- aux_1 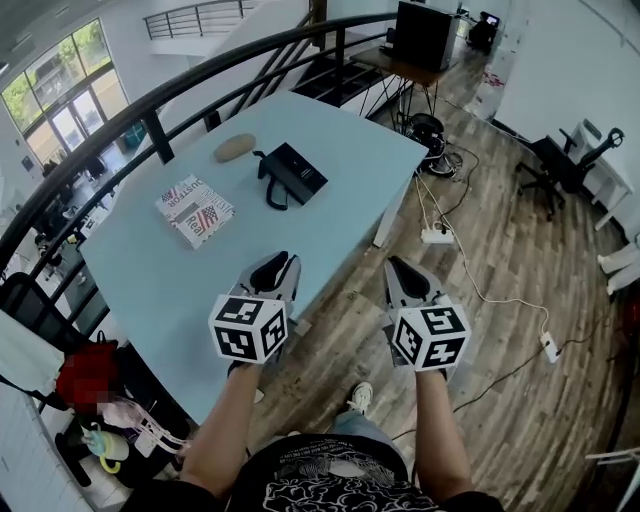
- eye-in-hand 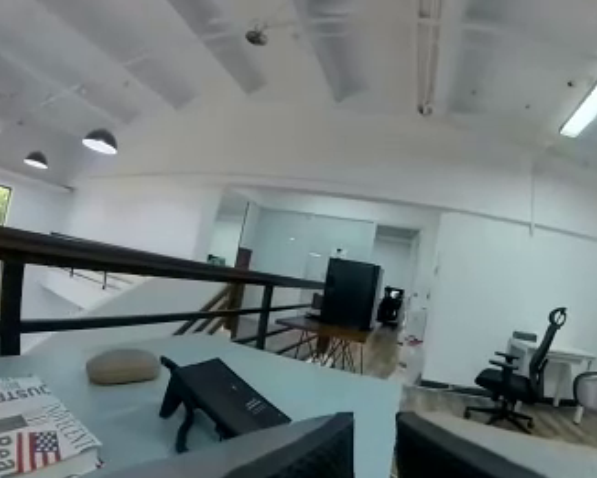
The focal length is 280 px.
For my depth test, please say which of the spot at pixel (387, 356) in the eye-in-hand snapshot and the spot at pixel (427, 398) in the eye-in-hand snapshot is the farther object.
the spot at pixel (387, 356) in the eye-in-hand snapshot
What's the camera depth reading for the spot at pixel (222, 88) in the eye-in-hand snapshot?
about 4.42 m
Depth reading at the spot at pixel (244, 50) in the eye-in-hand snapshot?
about 3.52 m
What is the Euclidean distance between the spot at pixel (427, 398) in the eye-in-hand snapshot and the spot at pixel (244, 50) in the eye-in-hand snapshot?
about 4.77 m
